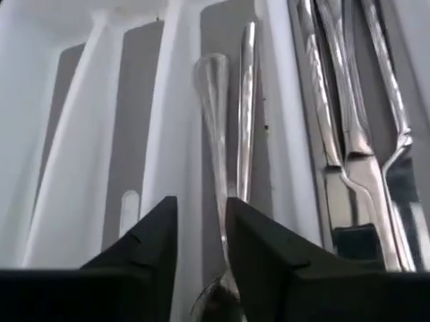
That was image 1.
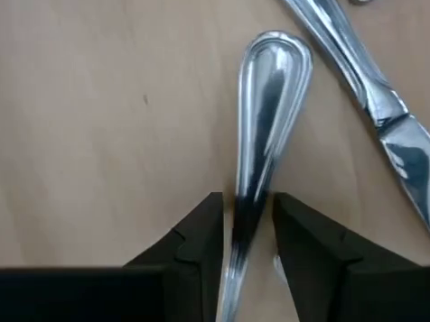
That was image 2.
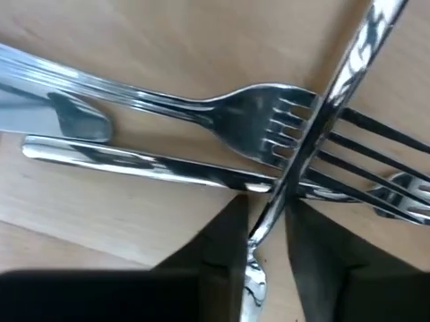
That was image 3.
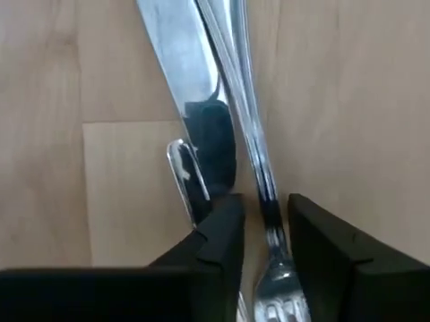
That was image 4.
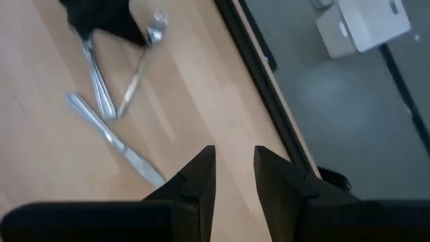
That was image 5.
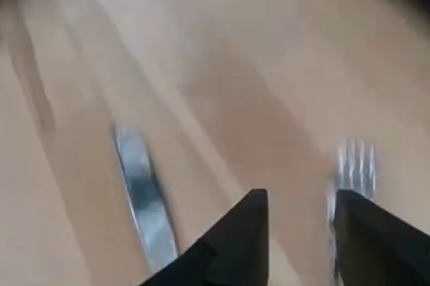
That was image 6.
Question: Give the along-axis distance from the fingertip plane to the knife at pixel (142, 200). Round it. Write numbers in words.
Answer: Eleven centimetres.

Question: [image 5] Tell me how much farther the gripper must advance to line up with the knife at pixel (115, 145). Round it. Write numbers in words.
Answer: Nineteen centimetres.

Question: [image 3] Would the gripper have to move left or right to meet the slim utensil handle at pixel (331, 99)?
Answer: Right.

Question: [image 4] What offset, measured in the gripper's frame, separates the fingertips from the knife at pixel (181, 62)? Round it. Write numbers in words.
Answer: Three centimetres to the left, five centimetres up and zero centimetres forward.

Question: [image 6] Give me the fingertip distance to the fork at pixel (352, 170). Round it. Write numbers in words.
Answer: Eleven centimetres.

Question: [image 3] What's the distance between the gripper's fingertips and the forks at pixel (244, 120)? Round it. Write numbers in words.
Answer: Four centimetres.

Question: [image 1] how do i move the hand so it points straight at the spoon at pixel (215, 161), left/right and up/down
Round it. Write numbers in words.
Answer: One centimetre to the right and zero centimetres up.

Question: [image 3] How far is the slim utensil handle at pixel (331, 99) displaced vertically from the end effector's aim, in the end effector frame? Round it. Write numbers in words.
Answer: Four centimetres up.

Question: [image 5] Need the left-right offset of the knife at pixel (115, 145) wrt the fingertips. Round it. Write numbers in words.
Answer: Fifteen centimetres to the left.

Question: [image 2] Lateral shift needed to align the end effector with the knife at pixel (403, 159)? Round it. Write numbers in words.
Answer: Five centimetres to the right.

